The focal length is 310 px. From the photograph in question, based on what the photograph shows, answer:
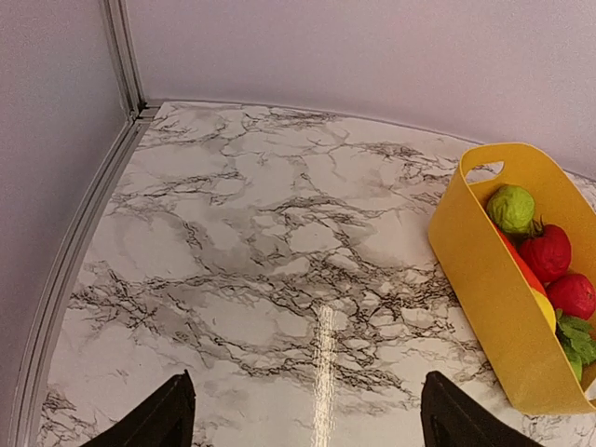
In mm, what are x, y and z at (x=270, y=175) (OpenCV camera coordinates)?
(-43, -70, 402)

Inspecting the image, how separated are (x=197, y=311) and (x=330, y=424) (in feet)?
0.549

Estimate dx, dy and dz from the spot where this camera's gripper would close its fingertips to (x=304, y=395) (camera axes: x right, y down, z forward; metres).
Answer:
(-0.001, 0.099, 0.169)

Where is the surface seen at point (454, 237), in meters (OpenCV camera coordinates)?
(0.161, 0.008, 0.309)

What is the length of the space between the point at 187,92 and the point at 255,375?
46.9cm

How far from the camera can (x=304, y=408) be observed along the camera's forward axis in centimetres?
25.5

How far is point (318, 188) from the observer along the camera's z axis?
399 millimetres

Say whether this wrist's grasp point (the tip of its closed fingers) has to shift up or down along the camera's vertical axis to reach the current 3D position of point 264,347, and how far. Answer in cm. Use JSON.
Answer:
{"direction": "down", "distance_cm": 5.9}

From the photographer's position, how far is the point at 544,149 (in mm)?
525

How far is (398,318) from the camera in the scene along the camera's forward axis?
0.314 metres

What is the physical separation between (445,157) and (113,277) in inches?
19.83

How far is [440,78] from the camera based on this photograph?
0.446 meters

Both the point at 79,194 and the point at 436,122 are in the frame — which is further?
the point at 436,122

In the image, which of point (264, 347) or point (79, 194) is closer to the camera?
point (264, 347)

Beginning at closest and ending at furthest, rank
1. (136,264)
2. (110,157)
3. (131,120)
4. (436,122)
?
(136,264) < (110,157) < (131,120) < (436,122)

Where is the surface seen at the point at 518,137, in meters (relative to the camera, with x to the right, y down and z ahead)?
(0.434, -0.187, 0.516)

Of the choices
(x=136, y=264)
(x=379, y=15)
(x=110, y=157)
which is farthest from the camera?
(x=110, y=157)

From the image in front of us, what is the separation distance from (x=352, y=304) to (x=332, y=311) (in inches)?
0.88

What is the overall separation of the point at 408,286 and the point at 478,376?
133mm

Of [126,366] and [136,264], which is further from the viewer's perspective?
[136,264]

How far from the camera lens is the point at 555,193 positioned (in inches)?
13.16

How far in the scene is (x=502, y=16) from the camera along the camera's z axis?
1.100ft

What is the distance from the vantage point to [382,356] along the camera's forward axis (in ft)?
0.950

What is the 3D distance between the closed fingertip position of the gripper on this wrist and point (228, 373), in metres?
0.203

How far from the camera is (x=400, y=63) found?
43.6 cm

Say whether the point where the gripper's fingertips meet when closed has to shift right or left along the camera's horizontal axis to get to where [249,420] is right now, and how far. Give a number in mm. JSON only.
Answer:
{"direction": "left", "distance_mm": 50}

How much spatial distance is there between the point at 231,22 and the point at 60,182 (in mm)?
334
